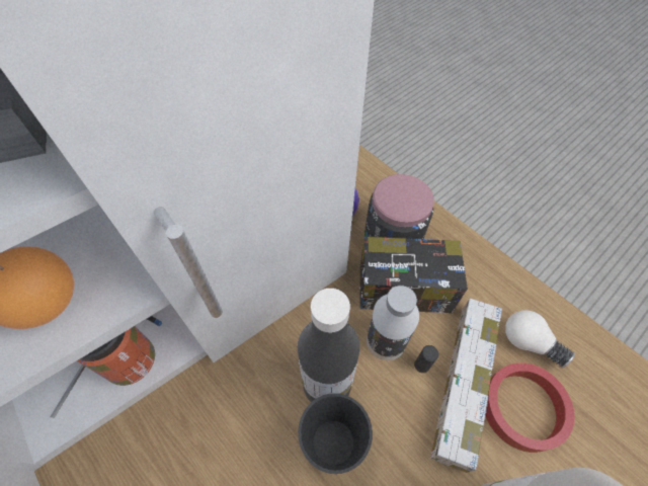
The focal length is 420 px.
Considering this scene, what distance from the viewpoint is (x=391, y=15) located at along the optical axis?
2135 mm

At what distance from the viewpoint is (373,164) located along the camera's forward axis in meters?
0.72

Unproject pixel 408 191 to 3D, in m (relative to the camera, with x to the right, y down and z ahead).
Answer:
(0.110, -0.067, 0.554)

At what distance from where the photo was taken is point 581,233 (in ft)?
4.69

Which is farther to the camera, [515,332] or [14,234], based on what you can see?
[515,332]

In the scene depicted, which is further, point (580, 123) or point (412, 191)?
point (580, 123)

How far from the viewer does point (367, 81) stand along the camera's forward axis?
6.087ft

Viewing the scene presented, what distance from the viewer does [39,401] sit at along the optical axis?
0.49 meters

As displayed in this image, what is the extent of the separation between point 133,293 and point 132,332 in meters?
0.08

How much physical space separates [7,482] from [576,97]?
213.7 centimetres

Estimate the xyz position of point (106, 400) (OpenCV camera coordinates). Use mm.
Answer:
(-253, 184, 494)

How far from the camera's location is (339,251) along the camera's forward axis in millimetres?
535

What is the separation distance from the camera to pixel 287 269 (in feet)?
1.57

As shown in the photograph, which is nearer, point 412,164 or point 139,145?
point 139,145

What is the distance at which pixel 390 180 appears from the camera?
0.56 metres

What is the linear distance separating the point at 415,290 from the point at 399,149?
3.962 feet

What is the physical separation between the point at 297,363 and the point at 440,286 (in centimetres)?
20.3
